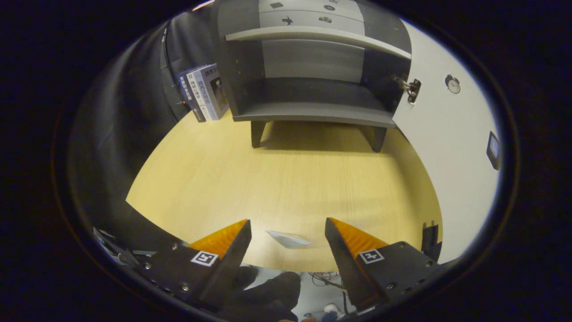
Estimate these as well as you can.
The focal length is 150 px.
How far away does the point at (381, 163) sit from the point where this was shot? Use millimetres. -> 328 mm
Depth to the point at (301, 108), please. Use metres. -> 0.269 m
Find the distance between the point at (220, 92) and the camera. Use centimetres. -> 44.7 cm
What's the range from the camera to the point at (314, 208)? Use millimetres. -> 263 mm
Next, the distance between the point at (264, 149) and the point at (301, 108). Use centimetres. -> 15.4 cm
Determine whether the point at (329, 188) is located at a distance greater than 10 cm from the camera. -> yes
